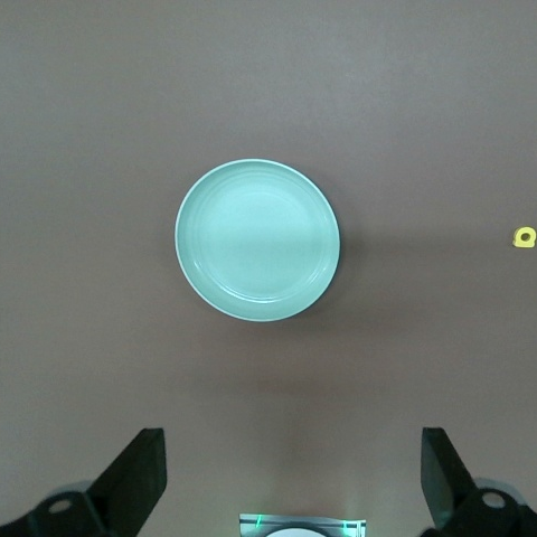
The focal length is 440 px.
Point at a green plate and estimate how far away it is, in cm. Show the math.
Pixel: (255, 229)
Opposite edges: (176, 239), (339, 239)
Apparent size = 339 - 176 = 163 px
Physical size ~ 19.6 cm
Depth = focal length * physical size / apparent size = 440 * 19.6 / 163 = 52.9 cm
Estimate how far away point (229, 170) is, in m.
0.503
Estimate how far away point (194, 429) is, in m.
0.627
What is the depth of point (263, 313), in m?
0.547
